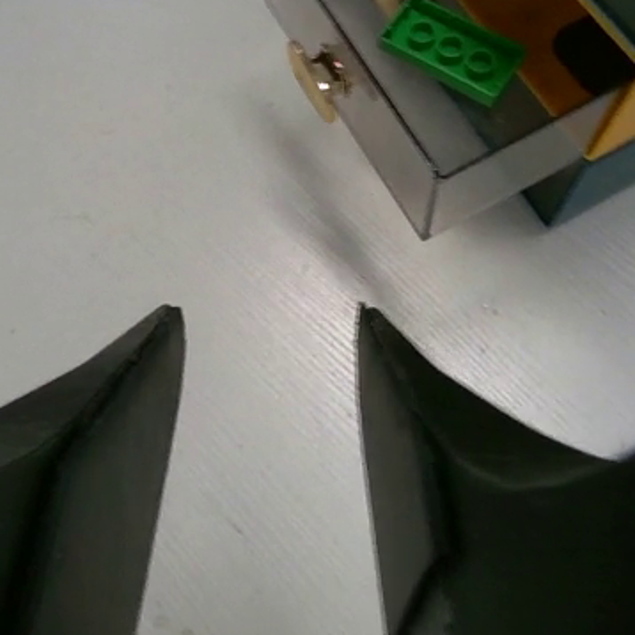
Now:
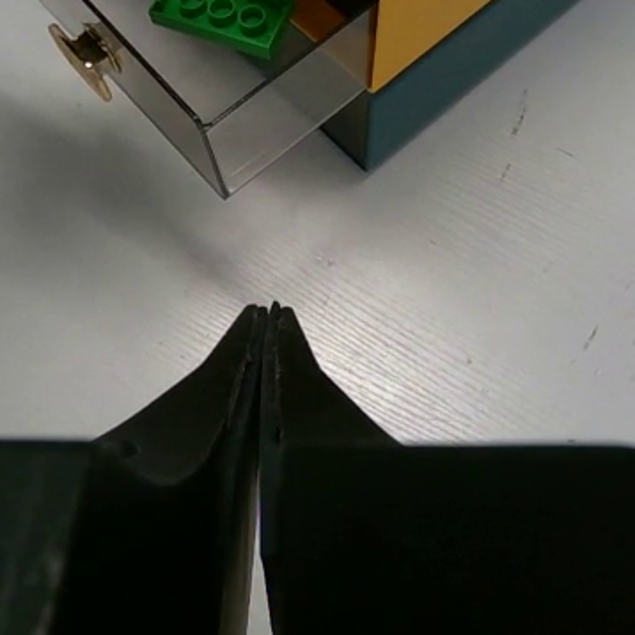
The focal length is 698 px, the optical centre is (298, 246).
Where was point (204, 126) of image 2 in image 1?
[439, 178]
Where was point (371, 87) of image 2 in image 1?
[589, 156]
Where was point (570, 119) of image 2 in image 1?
out of view
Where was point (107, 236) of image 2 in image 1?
[278, 239]
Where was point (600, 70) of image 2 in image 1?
out of view
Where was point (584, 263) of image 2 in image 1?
out of view
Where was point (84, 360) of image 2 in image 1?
[238, 356]
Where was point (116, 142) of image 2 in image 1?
[301, 147]
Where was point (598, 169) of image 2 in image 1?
out of view
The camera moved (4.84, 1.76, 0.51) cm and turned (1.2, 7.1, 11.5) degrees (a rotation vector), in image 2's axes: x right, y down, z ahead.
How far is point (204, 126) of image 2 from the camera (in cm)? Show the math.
Same point in image 1: (439, 178)
Lens distortion: small
Without the rotation = (439, 178) rotated by (-1.2, -7.1, -11.5) degrees = (337, 176)
Parallax in x = 337 - 204 = 133 px
Pixels from centre = 337 - 298 = 39 px
Depth = (focal length × move right - pixels from centre × move ahead) / parallax = (698 × 4.84 - 39 × 0.51) / 133 = (3378.32 - 19.89) / 133 = 3358.43 / 133 = 25.3 cm
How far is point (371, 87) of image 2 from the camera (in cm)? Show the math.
Same point in image 1: (589, 156)
Lens distortion: small
Without the rotation = (589, 156) rotated by (-1.2, -7.1, -11.5) degrees = (471, 129)
Parallax in x = 471 - 371 = 100 px
Pixels from centre = 471 - 298 = 173 px
Depth = (focal length × move right - pixels from centre × move ahead) / parallax = (698 × 4.84 - 173 × 0.51) / 100 = (3378.32 - 88.23) / 100 = 3290.09 / 100 = 32.9 cm
